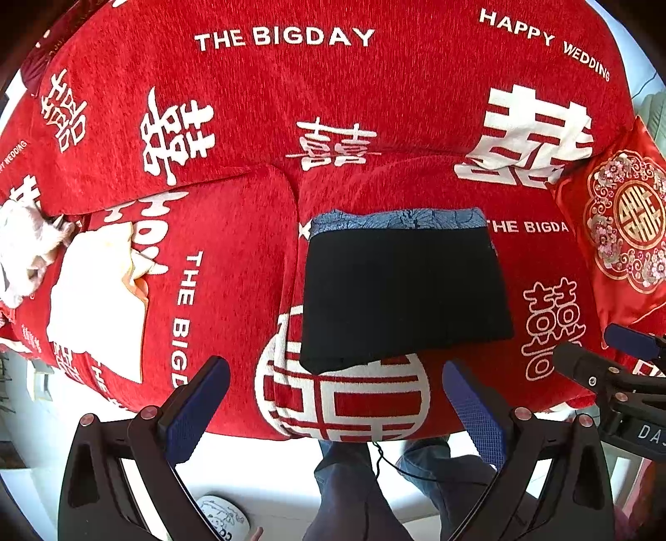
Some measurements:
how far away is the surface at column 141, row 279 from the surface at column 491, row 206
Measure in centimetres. 71.9
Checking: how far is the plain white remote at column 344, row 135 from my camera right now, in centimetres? not visible
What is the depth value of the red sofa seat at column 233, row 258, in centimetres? 42.9
